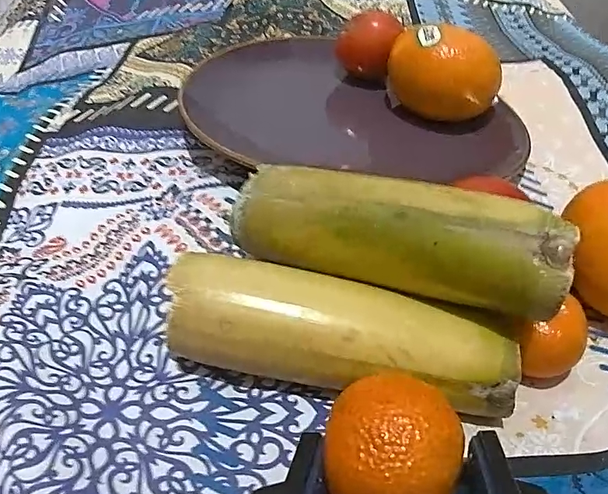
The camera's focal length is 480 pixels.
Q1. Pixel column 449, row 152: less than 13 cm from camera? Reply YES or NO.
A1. NO.

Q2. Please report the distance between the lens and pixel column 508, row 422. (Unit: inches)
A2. It's about 5.4 in away.

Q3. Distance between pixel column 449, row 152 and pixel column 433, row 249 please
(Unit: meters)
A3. Around 0.137 m, point to point.

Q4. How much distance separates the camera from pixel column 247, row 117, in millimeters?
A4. Looks like 253 mm.

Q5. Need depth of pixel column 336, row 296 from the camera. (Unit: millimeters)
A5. The depth is 136 mm.

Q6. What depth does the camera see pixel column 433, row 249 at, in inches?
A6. Approximately 5.0 in.

